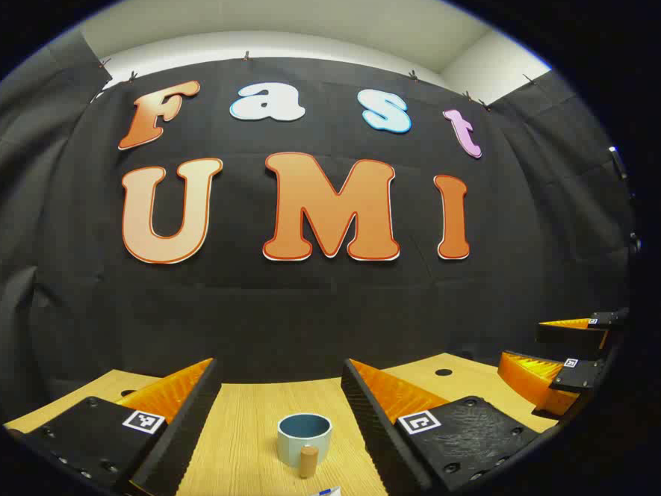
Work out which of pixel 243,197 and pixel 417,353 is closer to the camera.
Pixel 243,197 is the nearer one.
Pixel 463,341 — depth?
Its depth is about 73.8 cm.
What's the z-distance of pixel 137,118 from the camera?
About 48.9 cm from the camera.
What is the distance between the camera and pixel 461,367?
The camera is 63.7 cm from pixel 461,367.
